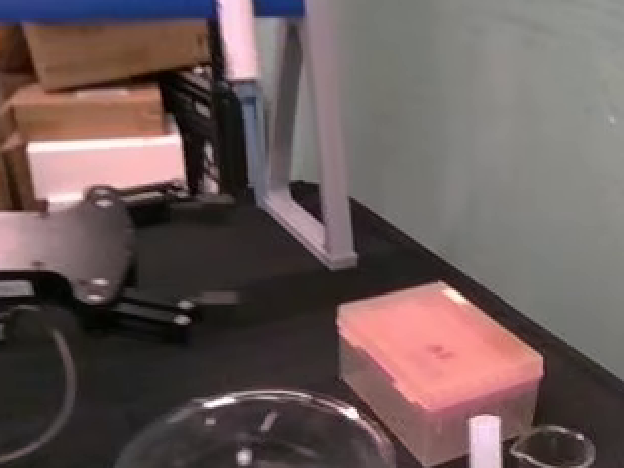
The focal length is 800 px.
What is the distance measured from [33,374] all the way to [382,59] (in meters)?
0.88

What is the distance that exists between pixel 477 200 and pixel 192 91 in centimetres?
87.6

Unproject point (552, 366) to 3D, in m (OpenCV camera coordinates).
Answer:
(0.173, 0.095, 0.552)

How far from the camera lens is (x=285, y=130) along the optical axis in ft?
2.57

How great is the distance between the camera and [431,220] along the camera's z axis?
124.8 cm

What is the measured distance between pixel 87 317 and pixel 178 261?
0.30 m

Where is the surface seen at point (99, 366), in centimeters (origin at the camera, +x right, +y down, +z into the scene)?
(-14.0, 9.0, 56.0)

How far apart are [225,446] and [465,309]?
239mm

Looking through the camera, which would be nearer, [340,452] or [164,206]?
[340,452]

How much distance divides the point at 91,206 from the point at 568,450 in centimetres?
28.6

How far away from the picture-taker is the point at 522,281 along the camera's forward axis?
105.2cm

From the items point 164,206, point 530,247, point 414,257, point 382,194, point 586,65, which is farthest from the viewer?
point 382,194

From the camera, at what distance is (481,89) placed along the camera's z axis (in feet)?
3.49

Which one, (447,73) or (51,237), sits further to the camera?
(447,73)

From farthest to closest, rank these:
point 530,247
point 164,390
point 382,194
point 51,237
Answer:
point 382,194 > point 530,247 > point 164,390 > point 51,237

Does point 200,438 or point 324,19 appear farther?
point 324,19

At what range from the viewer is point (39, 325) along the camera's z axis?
613mm

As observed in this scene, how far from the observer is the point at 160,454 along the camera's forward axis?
302 millimetres

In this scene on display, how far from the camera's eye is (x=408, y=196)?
1.30m

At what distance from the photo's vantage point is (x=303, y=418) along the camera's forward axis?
317 millimetres

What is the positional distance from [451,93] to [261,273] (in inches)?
21.83

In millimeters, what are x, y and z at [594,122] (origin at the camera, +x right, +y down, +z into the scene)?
(320, -129, 876)

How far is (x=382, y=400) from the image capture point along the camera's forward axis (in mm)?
480
